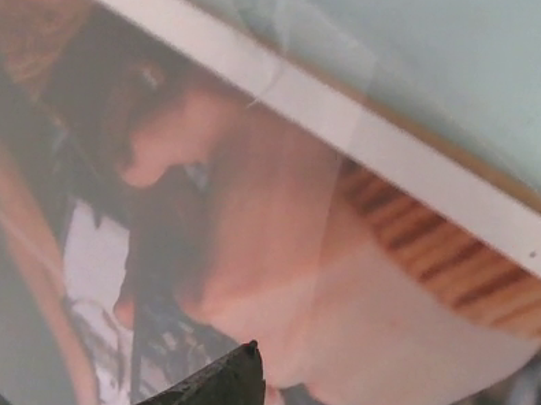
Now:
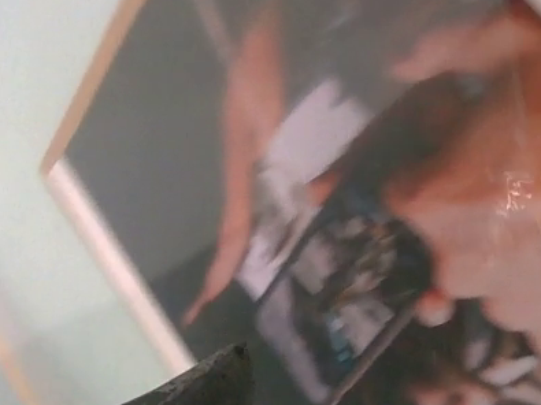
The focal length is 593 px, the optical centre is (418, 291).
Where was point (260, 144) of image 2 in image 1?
[57, 281]
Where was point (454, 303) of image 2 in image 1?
[281, 394]
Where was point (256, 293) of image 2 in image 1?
out of view
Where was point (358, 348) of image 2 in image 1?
out of view
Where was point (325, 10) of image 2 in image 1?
[43, 134]
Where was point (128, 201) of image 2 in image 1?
out of view
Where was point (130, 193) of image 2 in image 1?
out of view
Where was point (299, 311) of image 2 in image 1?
out of view
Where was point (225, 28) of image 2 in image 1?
out of view
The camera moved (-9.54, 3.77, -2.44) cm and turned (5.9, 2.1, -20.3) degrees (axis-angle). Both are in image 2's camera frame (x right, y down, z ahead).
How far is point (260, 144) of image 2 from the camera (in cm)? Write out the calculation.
Same point in image 1: (57, 281)
Lens distortion: small
Corrected for the turn = (57, 281) rotated by (-5.9, -2.1, 20.3) degrees = (46, 211)
Shift in x = 46 - 260 = -214 px
Pixels from centre = 46 - 418 = -372 px
Depth = (focal length × move right - pixels from centre × move ahead) / shift = (593 × (-9.54) - (-372) × (-2.44)) / (-214) = (-5657.22 - 907.68) / (-214) = -6564.9 / (-214) = 30.7 cm
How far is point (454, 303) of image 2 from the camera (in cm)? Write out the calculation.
Same point in image 1: (281, 394)
Lens distortion: small
Corrected for the turn = (281, 394) rotated by (-5.9, -2.1, 20.3) degrees = (216, 398)
Shift in x = 216 - 454 = -238 px
Pixels from centre = 216 - 418 = -202 px
Depth = (focal length × move right - pixels from centre × move ahead) / shift = (593 × (-9.54) - (-202) × (-2.44)) / (-238) = (-5657.22 - 492.88) / (-238) = -6150.1 / (-238) = 25.8 cm
